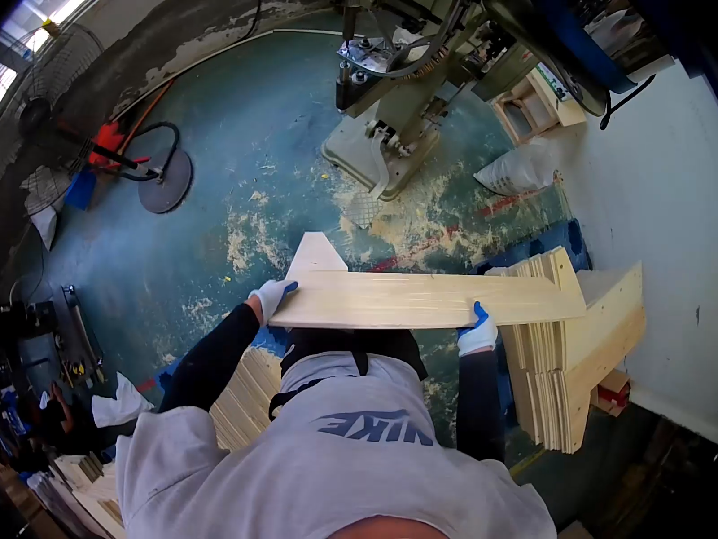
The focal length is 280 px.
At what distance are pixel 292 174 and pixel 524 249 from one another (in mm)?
1375

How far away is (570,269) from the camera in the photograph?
0.83 m

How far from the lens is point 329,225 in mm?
1403

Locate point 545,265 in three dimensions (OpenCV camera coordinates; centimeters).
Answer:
(73.0, -2.0, 89.2)

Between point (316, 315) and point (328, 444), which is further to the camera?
point (316, 315)

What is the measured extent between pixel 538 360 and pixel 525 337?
13.9cm

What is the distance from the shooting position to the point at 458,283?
68.2 centimetres

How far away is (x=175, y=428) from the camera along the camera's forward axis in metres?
0.22

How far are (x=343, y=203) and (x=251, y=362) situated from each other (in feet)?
2.92

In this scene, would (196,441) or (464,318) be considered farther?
(464,318)

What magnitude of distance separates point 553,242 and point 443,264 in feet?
2.58

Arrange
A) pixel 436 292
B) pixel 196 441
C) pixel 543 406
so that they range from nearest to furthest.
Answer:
pixel 196 441 < pixel 436 292 < pixel 543 406

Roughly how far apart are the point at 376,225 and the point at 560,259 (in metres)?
0.91

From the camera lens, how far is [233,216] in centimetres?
132.5

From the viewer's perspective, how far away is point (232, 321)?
0.43m

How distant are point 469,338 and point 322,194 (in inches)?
43.35

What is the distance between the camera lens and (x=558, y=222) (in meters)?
1.50

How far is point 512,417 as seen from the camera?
144.2 centimetres

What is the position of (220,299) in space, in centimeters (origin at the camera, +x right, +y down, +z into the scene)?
(-74.4, 15.7, 133.8)

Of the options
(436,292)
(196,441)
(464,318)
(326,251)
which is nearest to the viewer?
(196,441)

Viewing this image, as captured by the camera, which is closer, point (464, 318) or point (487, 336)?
point (487, 336)

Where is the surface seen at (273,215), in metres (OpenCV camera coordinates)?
(-0.442, -0.280, 1.356)

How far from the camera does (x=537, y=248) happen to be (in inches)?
55.79
